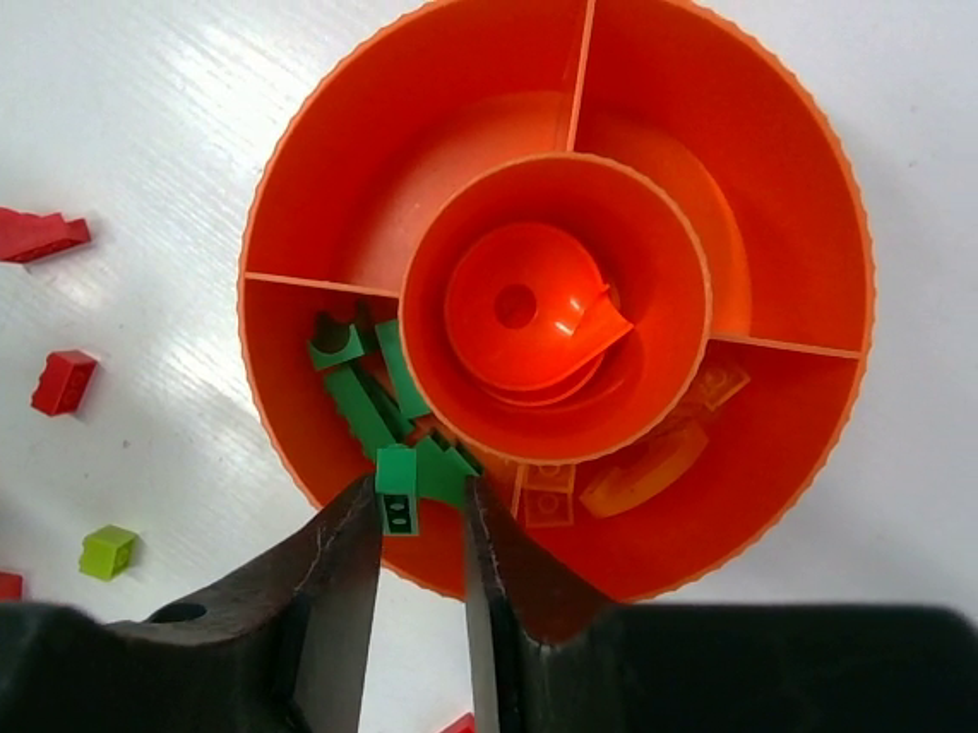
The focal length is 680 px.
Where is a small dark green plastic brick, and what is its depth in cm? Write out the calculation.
Position in the image: (408, 406)
Endpoints: (383, 324), (418, 417)
Apparent size = √((418 - 383)² + (417 - 324)²) = 99 px
Actual size ≈ 3.1 cm
Depth = focal length · actual size / apparent size = 680 · 3.1 / 99 = 21.3 cm
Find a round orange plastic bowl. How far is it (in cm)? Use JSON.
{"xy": [626, 137], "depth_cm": 21.6}
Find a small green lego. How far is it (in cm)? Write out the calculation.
Position in the image: (108, 548)
Endpoints: (97, 578), (115, 526)
Apparent size = √((115 - 97)² + (578 - 526)²) = 55 px
Actual size ≈ 2.1 cm
Depth = focal length · actual size / apparent size = 680 · 2.1 / 55 = 26.0 cm
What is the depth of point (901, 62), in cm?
22.9
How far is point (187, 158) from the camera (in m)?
0.254
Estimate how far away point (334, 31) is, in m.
0.243
